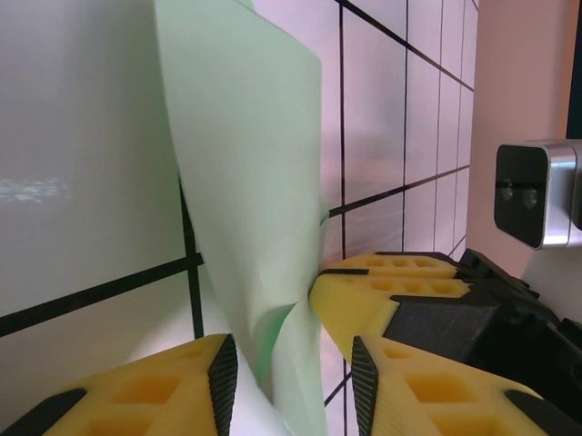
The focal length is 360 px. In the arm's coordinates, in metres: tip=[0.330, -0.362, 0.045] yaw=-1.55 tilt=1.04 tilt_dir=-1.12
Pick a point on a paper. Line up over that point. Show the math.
Paper: pixel (243, 84)
Spot straight below the gripper: (201, 322)
Offset right in the image ~ 0.018 m
Offset up in the image ~ 0.077 m
Image right, in the arm's axes = (cos(yaw), sin(yaw)) = (cos(-1.55), sin(-1.55)) = (0.021, -1.000)
Image up, in the arm's axes = (-sin(yaw), cos(yaw)) = (1.000, 0.021)
Move = offset right * image right + offset up * image up = 0.018 * (0.021, -1.000) + 0.077 * (1.000, 0.021) = (0.077, -0.016) m
Target = tip + move = (0.330, -0.362) + (0.077, -0.016) = (0.407, -0.378) m
Length of the move = sqrt(0.077**2 + (-0.016)**2) = 0.079 m
Lined up before the move (within 0.02 m)? 0.079 >= 0.02, so no
